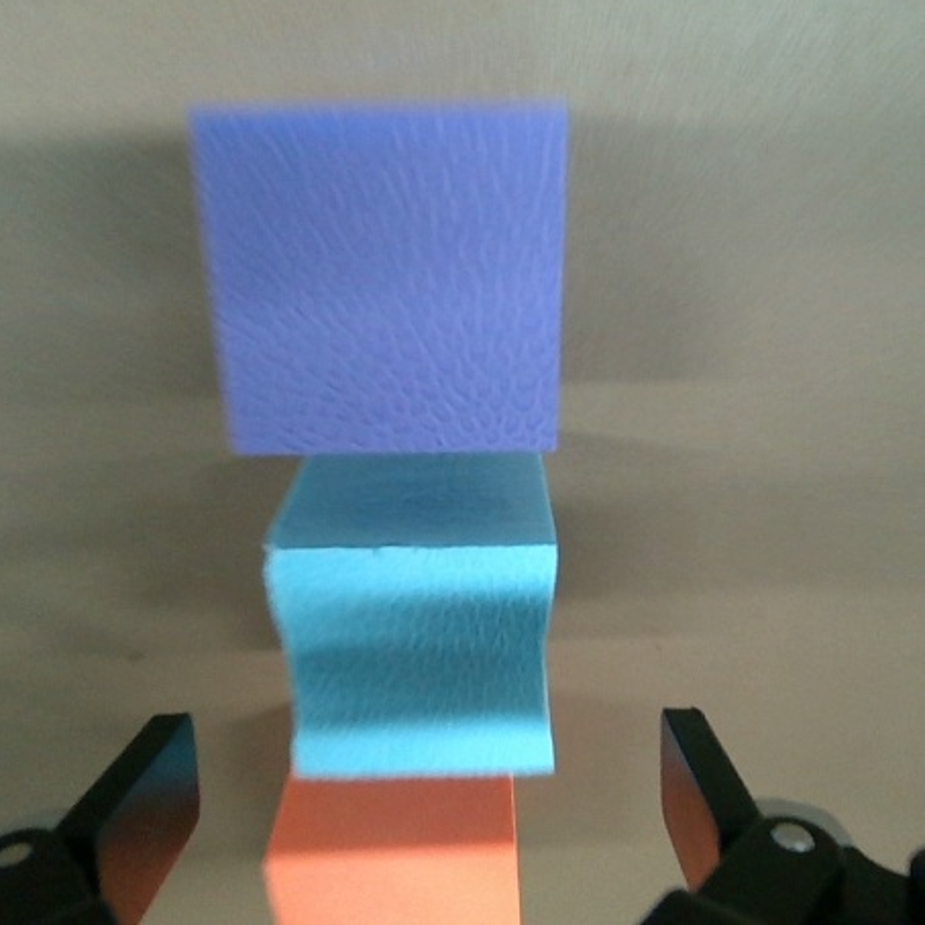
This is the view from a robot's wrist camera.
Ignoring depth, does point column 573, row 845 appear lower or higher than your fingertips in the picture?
lower
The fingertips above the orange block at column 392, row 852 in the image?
yes
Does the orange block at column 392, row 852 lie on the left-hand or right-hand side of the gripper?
left
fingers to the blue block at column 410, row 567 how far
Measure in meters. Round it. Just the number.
0.04
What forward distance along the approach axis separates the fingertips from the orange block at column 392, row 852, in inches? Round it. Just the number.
1
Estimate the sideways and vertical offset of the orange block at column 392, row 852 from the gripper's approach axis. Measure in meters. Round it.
0.01 to the left / 0.05 down
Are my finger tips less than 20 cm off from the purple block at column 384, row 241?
yes
